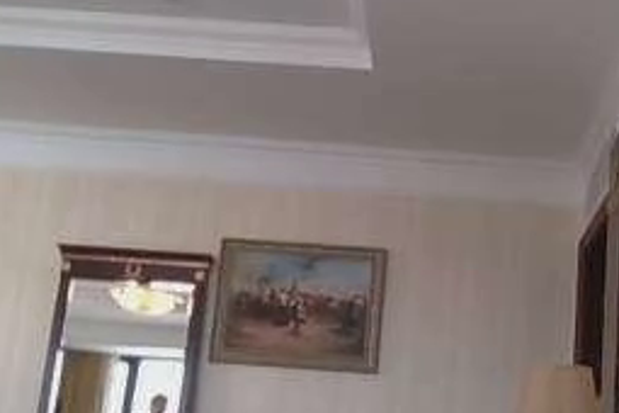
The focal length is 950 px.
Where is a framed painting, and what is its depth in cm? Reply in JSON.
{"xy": [294, 304], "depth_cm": 453.6}
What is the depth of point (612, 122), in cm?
380.9
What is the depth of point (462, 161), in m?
4.703
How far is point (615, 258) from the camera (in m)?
3.495
